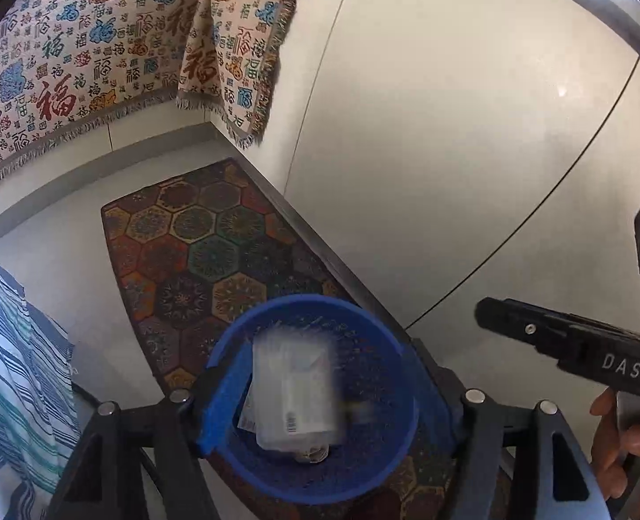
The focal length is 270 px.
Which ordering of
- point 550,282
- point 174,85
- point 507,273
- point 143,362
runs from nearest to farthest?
point 550,282, point 507,273, point 143,362, point 174,85

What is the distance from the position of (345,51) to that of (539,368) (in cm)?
60.7

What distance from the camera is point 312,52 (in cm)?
38.9

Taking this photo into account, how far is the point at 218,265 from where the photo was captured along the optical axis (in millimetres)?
613

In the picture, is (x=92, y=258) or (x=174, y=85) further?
(x=174, y=85)

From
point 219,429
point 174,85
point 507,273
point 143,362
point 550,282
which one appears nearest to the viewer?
point 219,429

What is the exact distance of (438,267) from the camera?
1.340 feet

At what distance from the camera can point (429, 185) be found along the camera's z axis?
361 mm

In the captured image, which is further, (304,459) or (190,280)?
(190,280)

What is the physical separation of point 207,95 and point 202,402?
798 mm

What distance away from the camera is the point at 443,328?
0.45m

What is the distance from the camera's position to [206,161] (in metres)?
0.82

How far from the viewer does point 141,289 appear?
1.697ft

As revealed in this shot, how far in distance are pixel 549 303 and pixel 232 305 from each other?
0.59 m

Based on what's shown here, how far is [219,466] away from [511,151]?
670 millimetres

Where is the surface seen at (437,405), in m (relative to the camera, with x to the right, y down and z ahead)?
(0.036, 0.045, 0.070)

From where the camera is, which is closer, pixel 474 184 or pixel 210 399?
pixel 210 399

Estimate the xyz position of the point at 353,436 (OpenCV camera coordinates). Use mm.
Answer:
(53, 286, 373)

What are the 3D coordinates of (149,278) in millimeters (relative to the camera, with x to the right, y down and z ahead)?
(-394, 40, 539)

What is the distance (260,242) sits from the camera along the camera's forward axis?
688 millimetres

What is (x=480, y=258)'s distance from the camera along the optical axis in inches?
13.50

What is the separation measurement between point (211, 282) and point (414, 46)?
59.4 cm

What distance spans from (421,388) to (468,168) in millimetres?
319
